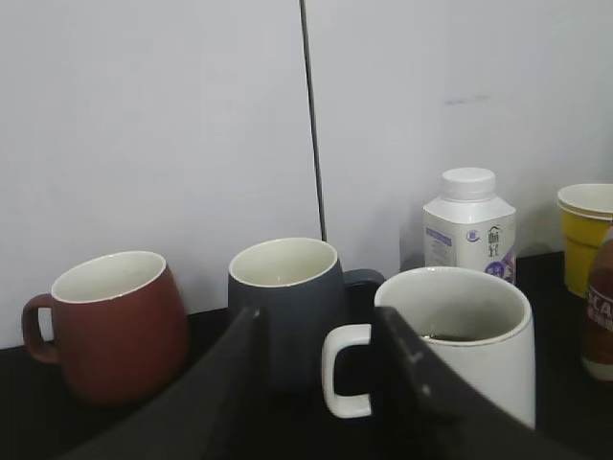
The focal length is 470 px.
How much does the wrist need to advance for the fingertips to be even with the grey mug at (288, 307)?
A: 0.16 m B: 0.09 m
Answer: A
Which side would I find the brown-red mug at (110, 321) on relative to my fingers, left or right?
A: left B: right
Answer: A
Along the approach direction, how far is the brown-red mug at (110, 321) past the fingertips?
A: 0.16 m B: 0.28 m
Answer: A
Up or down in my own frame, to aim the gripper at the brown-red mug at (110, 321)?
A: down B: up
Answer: A
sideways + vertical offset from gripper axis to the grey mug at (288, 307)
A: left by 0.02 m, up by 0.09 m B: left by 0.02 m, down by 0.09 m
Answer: B
